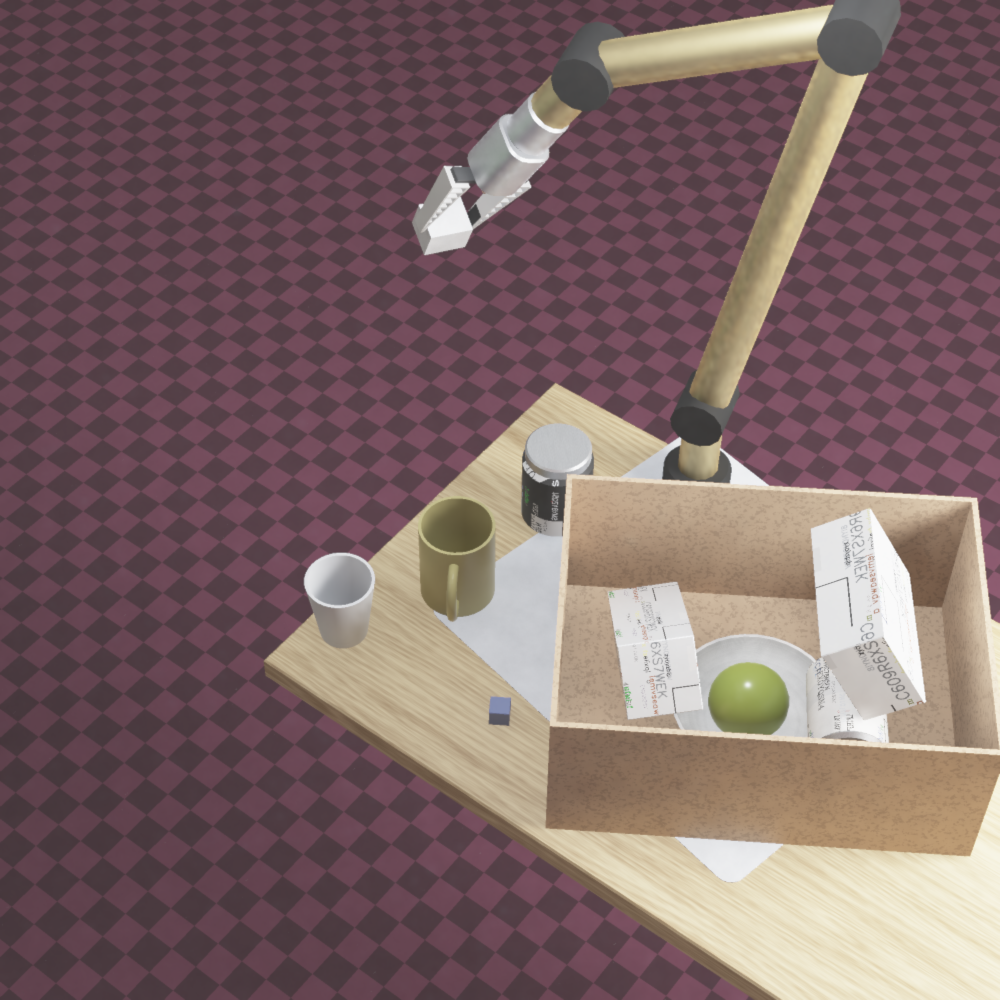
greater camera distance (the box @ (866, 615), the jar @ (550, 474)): jar
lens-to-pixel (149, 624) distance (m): 2.97
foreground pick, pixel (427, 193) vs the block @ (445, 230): block @ (445, 230)
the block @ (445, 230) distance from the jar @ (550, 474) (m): 0.27
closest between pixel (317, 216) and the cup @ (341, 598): cup @ (341, 598)
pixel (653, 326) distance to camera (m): 3.41
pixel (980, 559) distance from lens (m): 1.86
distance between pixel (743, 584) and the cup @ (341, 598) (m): 0.42
